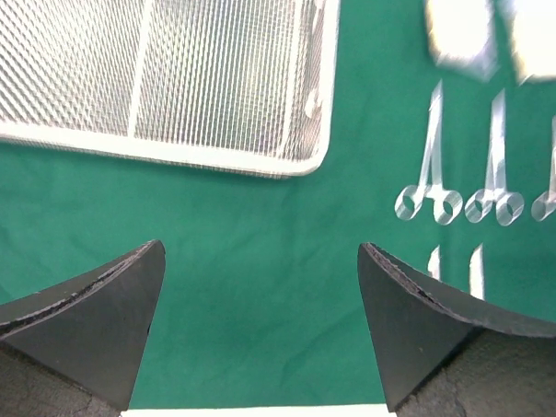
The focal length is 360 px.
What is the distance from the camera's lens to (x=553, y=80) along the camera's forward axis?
0.475 metres

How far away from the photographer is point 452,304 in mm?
84

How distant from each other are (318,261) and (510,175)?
0.275 meters

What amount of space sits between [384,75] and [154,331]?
377 mm

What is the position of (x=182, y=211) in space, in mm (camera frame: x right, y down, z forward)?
(-96, 3, 365)

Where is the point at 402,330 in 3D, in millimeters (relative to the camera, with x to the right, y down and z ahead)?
(34, 33, 99)

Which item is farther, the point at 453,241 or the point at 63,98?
the point at 453,241

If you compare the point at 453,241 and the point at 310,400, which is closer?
the point at 310,400

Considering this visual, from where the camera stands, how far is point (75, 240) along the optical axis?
34.1 cm

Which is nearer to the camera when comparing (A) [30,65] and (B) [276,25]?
(A) [30,65]

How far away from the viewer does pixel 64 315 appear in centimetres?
7.8

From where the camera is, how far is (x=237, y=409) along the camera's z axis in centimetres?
36.5

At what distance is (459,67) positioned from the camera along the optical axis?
440 mm

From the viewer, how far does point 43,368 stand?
71 mm

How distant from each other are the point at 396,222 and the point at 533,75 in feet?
0.864

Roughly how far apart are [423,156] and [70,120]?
38.4 cm

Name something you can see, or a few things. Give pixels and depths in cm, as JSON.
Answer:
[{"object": "clamps", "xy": [435, 157], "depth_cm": 43.1}]

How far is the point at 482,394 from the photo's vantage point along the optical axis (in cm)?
6.3
